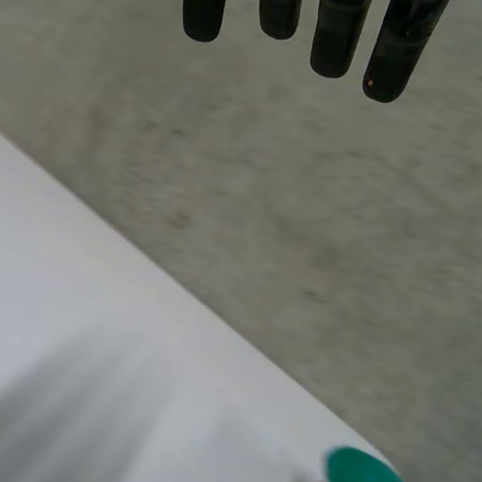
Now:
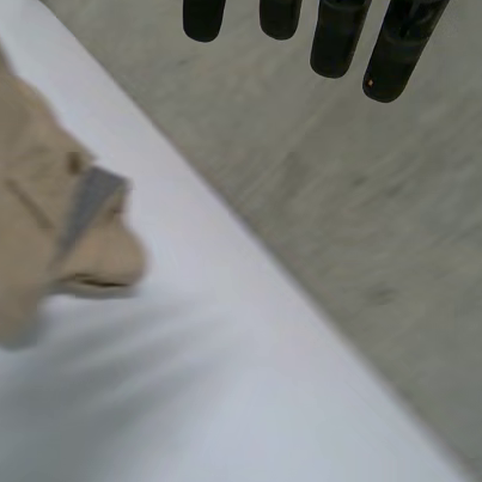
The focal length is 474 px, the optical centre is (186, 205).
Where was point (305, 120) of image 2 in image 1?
[99, 77]
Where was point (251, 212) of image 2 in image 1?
[63, 167]
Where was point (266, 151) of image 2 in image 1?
[69, 109]
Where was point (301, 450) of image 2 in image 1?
[112, 337]
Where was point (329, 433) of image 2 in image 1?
[138, 326]
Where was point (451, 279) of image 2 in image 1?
[229, 197]
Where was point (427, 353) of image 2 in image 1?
[220, 260]
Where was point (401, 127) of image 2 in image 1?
[177, 77]
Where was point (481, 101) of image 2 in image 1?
[232, 50]
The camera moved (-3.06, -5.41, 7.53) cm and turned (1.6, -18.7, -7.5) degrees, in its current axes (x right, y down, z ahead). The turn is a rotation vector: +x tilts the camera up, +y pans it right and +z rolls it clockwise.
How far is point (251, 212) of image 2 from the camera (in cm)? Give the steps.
Match in image 1: (63, 167)
Lens distortion: small
Without the rotation = (63, 167) rotated by (-1.6, 18.7, 7.5) degrees = (225, 176)
Parallax in y = 176 − 212 = -36 px
Pixels from centre = 176 − 205 = -29 px
Depth = (focal length × move down − pixels from centre × move ahead) / parallax = (474 × (-5.41) − (-29) × 7.53) / (-36) = (-2564.34 − (-218.37)) / (-36) = -2345.97 / (-36) = 65.2 cm
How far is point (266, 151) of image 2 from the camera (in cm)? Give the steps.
Match in image 1: (69, 109)
Lens distortion: small
Without the rotation = (69, 109) rotated by (-1.6, 18.7, 7.5) degrees = (238, 121)
Parallax in y = 121 − 151 = -30 px
Pixels from centre = 121 − 205 = -84 px
Depth = (focal length × move down − pixels from centre × move ahead) / parallax = (474 × (-5.41) − (-84) × 7.53) / (-30) = (-2564.34 − (-632.52)) / (-30) = -1931.82 / (-30) = 64.4 cm
